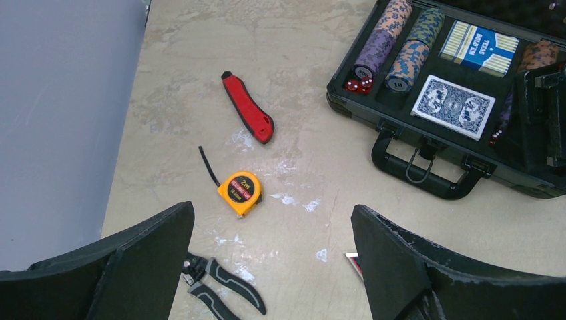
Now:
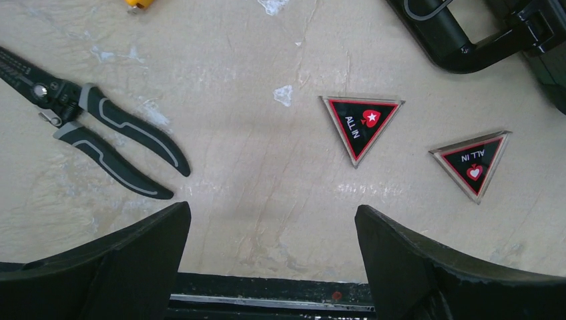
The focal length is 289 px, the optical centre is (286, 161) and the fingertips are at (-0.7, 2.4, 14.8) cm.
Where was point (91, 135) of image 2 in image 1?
[208, 289]
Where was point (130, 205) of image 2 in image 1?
out of view
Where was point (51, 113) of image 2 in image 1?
[188, 276]
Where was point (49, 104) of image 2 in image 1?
[188, 271]
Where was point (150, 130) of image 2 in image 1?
[243, 283]
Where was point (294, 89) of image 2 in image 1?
[327, 251]
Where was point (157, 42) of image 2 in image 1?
[249, 231]
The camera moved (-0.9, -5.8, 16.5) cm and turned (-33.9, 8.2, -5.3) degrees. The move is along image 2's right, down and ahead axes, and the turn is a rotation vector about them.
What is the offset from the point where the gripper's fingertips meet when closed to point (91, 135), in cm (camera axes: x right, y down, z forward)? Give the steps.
In image 1: (208, 289)
Lens distortion: small
Without the rotation = (208, 289) rotated by (33.9, -8.2, 5.3) degrees = (164, 102)
Parallax in x = 164 - 91 = 73 px
Pixels from centre = 164 - 286 = -122 px
Depth = (focal length * move right - pixels from centre * move ahead) / parallax = (289 * (-0.9) - (-122) * 16.5) / 73 = (-260.1 - (-2013)) / 73 = 1752.9 / 73 = 24.0 cm
Right of the camera ≈ -16.5 cm
Down from the camera ≈ -2.2 cm
From the fingertips = (right, down, depth) - fingertips = (-16.5, -2.2, 24.0) - (-0.7, 2.4, 14.8) = (-15.8, -4.6, 9.2) cm
Is that point where the fingertips would close? no
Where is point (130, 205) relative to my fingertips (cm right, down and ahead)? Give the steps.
In image 1: out of view, so can't triangulate
Estimated depth ≈ 26.2 cm
Right of the camera ≈ -14.3 cm
Down from the camera ≈ 4.1 cm
From the fingertips = (right, down, depth) - fingertips = (-14.3, 4.1, 26.2) - (-0.7, 2.4, 14.8) = (-13.6, 1.7, 11.4) cm
Is that point where the fingertips would close? no
